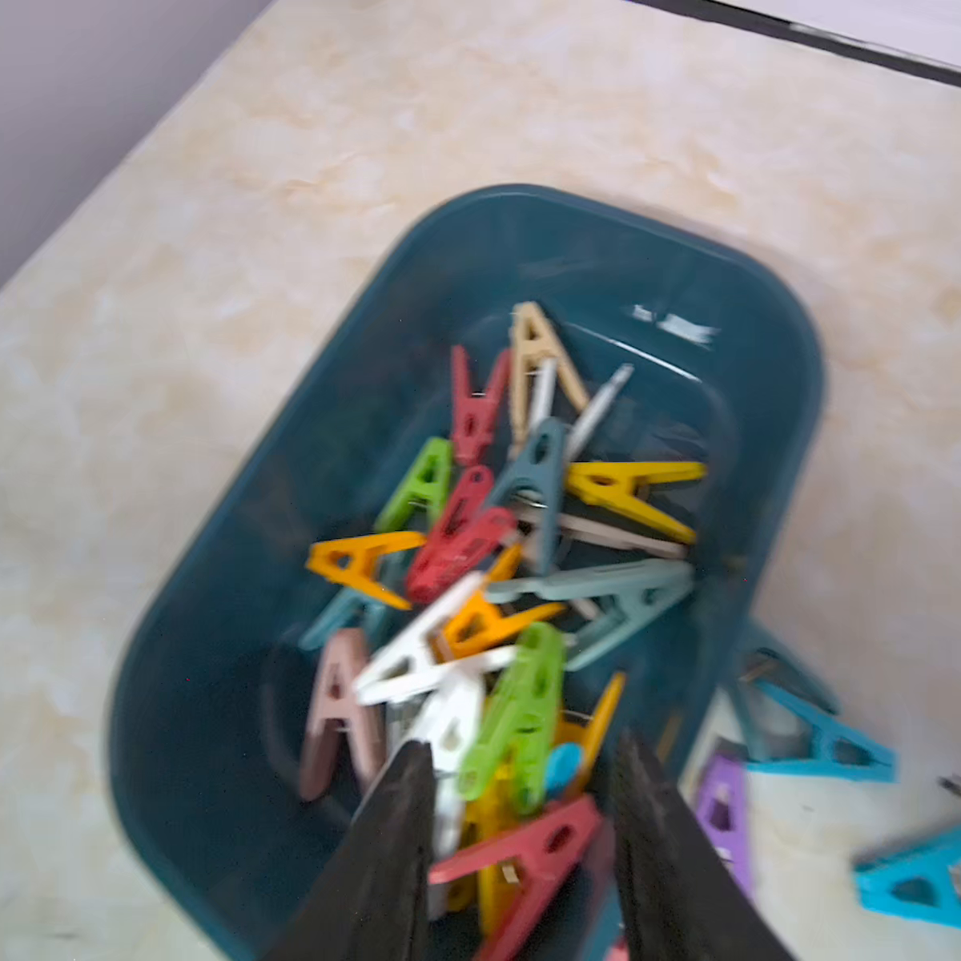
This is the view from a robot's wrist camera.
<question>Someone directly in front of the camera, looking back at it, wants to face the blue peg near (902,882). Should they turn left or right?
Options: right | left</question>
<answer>left</answer>
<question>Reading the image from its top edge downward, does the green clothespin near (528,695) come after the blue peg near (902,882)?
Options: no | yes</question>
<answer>no</answer>
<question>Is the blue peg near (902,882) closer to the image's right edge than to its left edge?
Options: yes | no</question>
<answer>yes</answer>
